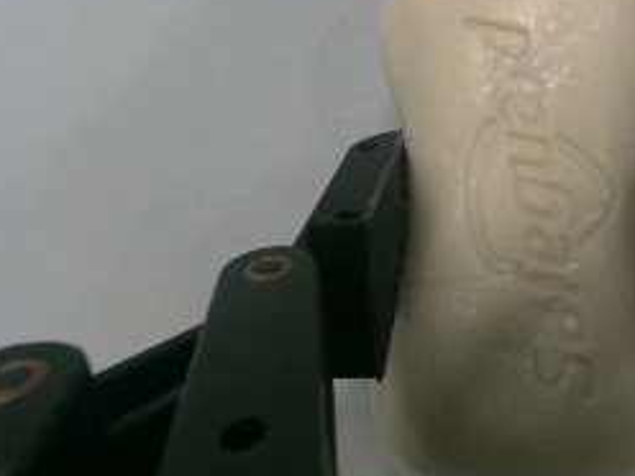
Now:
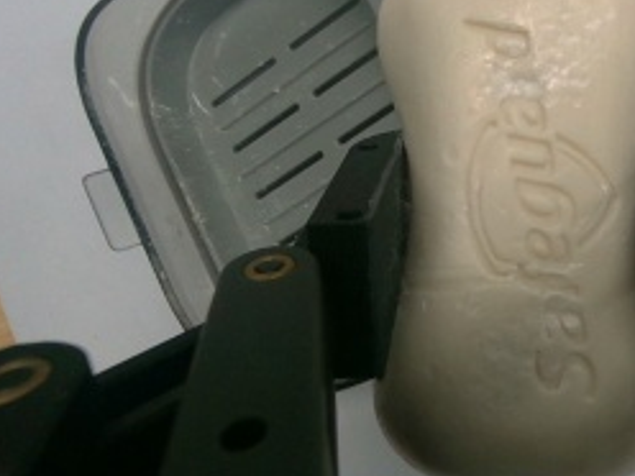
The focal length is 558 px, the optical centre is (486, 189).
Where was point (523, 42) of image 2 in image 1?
moved
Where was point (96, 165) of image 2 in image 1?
out of view
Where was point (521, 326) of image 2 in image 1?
moved
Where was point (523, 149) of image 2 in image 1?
moved
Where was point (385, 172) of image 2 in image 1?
on the gripper
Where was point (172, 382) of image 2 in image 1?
on the gripper
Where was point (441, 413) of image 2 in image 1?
moved
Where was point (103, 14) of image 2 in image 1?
out of view
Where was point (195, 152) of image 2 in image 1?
out of view
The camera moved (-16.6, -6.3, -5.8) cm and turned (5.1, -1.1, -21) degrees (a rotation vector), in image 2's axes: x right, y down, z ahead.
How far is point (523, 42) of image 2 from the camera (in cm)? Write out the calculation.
In image 1: it moved, so can't triangulate
Estimated depth ≈ 8.9 cm
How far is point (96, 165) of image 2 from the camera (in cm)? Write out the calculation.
In image 1: out of view, so can't triangulate
Estimated depth ≈ 18.8 cm
